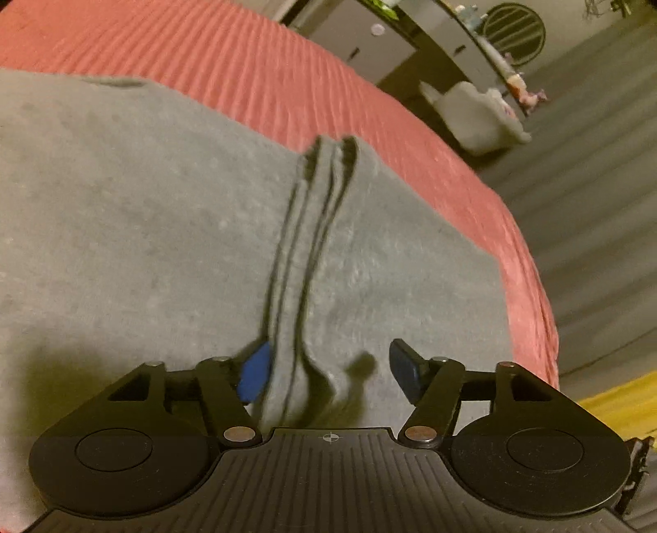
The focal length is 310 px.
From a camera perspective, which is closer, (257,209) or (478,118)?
(257,209)

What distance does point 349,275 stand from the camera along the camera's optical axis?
0.568 feet

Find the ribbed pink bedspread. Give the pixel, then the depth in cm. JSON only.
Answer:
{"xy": [230, 53], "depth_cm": 21.5}

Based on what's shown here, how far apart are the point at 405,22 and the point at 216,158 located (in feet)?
4.864

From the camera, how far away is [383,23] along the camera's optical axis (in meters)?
0.967

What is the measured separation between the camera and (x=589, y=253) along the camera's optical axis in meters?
1.015

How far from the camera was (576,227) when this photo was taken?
1.086m

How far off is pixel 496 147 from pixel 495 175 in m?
0.233

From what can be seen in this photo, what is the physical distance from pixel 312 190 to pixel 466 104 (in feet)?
4.434

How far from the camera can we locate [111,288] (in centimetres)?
10.9

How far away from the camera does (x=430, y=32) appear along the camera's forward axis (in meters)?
0.998

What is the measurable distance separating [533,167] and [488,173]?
0.939ft

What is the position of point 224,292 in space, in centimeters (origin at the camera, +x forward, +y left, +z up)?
(13.9, 5.1, -0.9)

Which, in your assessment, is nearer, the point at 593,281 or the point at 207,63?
the point at 207,63

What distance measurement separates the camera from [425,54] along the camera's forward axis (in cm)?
113.0

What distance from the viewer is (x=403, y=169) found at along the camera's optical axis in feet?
1.096

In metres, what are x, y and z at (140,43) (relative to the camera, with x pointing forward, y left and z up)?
(0.152, 0.151, 0.181)

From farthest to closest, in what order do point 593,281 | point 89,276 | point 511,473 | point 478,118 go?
point 478,118
point 593,281
point 89,276
point 511,473
